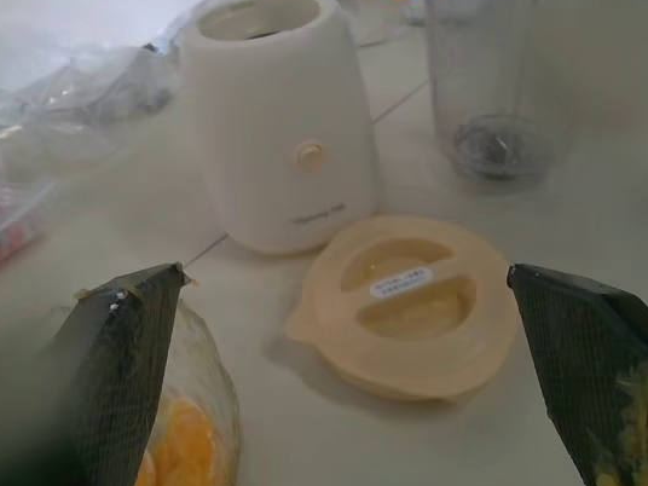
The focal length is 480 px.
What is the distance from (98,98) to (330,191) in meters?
0.346

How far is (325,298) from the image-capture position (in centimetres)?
28.8

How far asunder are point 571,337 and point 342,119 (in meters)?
0.250

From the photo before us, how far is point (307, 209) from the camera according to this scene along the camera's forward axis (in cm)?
32.7

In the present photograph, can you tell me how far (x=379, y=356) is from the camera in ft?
0.840

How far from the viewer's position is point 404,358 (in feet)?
0.832

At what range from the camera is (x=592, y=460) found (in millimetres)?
74

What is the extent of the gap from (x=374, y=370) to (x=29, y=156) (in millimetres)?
428

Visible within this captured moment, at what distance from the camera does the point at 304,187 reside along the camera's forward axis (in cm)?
31.6

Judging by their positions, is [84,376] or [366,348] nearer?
[84,376]

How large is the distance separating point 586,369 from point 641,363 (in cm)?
1.2

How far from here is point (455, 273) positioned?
291 millimetres

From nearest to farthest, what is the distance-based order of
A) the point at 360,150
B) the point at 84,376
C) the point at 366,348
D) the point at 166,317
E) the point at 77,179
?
the point at 84,376 < the point at 166,317 < the point at 366,348 < the point at 360,150 < the point at 77,179

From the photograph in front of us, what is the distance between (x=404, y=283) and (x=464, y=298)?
0.120 feet

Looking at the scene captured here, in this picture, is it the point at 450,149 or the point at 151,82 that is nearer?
the point at 450,149

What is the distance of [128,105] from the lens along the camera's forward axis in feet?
1.773

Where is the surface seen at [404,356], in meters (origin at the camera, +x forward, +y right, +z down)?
(0.255, 0.042, 0.060)

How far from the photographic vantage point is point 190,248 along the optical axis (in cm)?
36.9

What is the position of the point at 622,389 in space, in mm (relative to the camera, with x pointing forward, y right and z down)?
(67, 41, 20)

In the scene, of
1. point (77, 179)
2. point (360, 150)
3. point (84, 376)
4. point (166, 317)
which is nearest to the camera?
point (84, 376)

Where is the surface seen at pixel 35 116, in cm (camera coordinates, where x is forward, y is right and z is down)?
(48.0, -30.1, -13.2)

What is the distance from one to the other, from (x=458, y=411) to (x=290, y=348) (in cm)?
10.2

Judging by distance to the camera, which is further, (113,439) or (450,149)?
(450,149)
